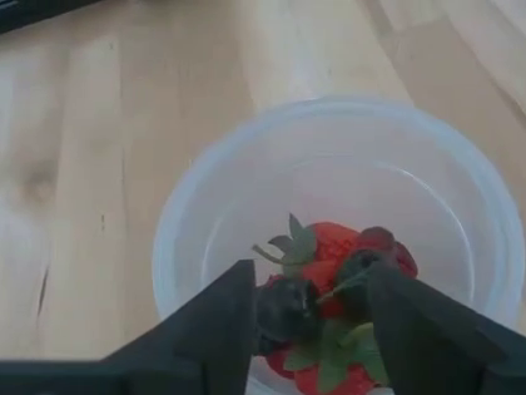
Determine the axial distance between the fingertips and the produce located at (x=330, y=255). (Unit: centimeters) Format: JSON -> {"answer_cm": 5.0}
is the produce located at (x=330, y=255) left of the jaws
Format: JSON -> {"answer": false}
